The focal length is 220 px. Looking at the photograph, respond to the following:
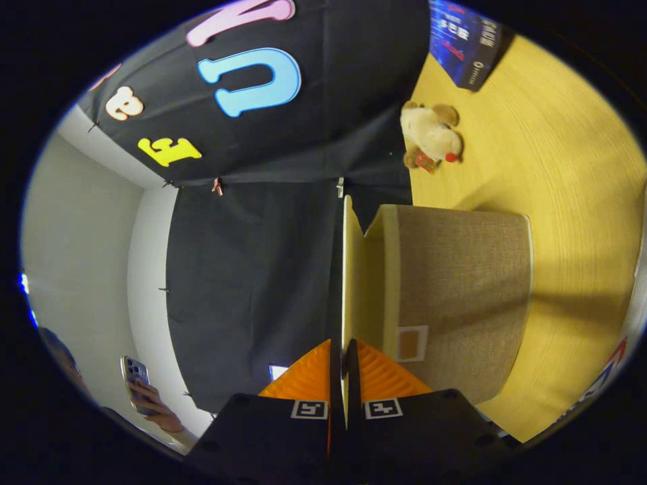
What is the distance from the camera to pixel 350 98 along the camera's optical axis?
586 millimetres

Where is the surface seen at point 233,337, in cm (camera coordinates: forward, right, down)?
(101.3, -49.3, 56.9)

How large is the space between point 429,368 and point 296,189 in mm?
1088

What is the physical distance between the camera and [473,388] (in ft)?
0.463

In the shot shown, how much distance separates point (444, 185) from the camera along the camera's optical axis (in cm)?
38.8

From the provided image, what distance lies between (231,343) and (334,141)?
125.3 cm

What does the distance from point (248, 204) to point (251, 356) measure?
930 mm

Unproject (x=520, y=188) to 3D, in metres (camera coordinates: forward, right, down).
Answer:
(0.169, 0.220, -0.075)

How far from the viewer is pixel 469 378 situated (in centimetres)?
14.4

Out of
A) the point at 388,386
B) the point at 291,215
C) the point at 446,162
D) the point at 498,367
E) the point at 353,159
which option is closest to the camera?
the point at 388,386

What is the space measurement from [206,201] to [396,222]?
4.410 feet

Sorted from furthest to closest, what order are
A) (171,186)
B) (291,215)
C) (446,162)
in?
(171,186) > (291,215) > (446,162)

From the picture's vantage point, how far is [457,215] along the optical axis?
166 millimetres

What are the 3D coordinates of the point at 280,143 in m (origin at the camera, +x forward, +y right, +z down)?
(0.896, -0.201, -0.511)

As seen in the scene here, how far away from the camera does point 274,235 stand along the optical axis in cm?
108.7

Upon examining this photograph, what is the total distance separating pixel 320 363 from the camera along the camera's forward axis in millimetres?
104

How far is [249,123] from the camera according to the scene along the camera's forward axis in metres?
0.728

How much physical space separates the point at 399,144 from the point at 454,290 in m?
0.872

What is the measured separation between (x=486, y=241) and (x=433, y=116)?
305 mm

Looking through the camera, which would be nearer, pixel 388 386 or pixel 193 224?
pixel 388 386

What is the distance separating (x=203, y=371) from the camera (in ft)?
3.301

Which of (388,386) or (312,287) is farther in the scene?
(312,287)

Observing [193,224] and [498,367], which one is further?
[193,224]
